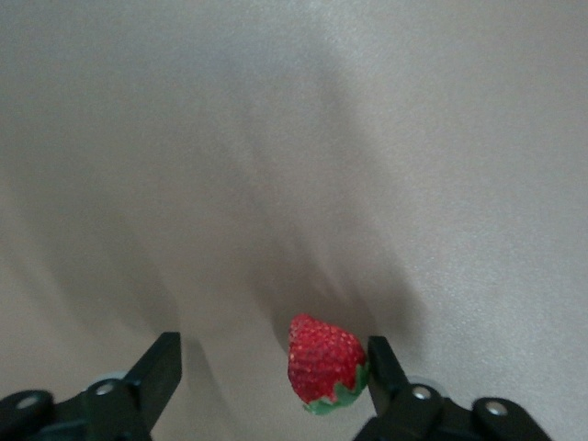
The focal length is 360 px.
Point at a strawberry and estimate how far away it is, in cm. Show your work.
Position in the image: (327, 360)
Opposite edges: (326, 412), (330, 324)
Size in the image = sqrt((330 - 326)^2 + (412 - 324)^2) = 88 px
True size: about 3.1 cm
Distance = focal length * true size / size in the image = 360 * 3.1 / 88 = 12.7 cm
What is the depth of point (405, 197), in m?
0.14
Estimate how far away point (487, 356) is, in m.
0.14
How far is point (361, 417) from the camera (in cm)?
15.0
